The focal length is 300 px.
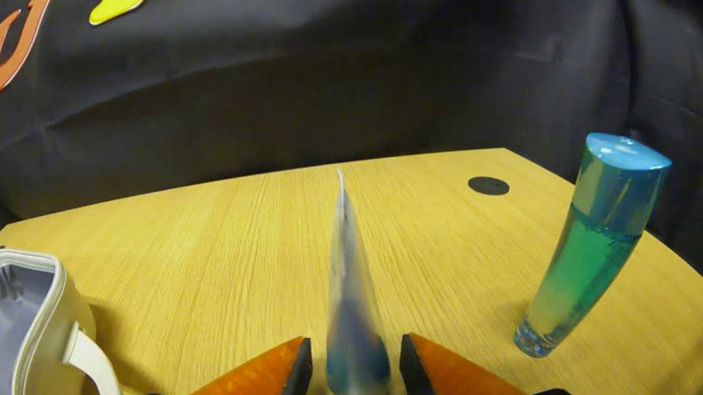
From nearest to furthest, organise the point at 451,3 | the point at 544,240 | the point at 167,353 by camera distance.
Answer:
1. the point at 167,353
2. the point at 544,240
3. the point at 451,3

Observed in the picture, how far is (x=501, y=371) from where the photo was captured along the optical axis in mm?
124

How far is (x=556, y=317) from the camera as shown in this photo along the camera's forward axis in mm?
108

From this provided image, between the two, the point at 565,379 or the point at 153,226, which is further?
the point at 153,226

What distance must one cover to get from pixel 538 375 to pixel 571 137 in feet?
1.74

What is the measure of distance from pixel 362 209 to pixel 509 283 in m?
0.16

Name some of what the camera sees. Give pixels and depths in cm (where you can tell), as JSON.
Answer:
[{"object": "small white suitcase", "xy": [21, 322]}, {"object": "tall blue-green bottle", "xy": [589, 247], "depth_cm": 8.7}, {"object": "pale blue tube", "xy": [350, 314]}, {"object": "wooden table", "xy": [216, 267], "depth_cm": 22.7}]

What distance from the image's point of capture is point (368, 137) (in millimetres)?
416

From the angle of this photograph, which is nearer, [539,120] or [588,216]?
[588,216]

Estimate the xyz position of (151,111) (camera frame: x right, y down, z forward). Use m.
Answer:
(-0.279, -0.141, 0.322)

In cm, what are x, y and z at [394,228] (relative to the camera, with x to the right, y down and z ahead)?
(4.0, 3.2, 26.3)

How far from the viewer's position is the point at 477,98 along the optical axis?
15.84 inches

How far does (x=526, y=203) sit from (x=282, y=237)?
0.26 m

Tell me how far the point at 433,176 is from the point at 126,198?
18.58 inches

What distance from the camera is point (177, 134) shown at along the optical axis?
0.35 meters

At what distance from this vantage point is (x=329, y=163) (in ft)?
1.41

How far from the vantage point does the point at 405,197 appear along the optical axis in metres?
0.31

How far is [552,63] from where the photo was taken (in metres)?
0.37
